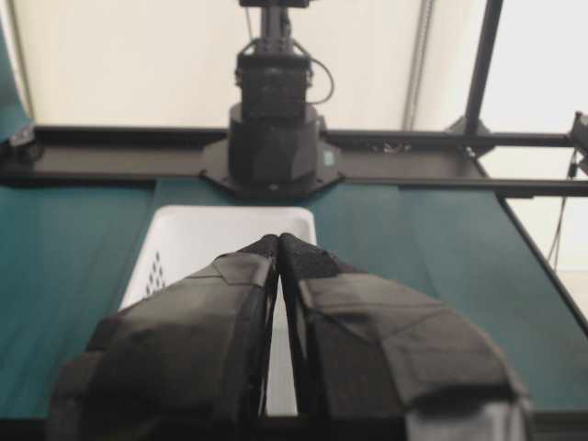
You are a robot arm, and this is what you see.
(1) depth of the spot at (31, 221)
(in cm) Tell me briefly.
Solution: 66.0 centimetres from the camera.
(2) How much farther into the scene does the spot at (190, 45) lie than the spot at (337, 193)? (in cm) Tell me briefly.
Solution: I'd say 33.6 centimetres.
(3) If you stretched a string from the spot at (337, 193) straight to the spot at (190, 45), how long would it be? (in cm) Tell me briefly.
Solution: That's roughly 49.7 centimetres.
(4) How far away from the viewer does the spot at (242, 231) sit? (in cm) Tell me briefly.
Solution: Looks like 49.5 centimetres.
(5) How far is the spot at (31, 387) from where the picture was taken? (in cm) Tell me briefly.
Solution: Approximately 44.0 centimetres.
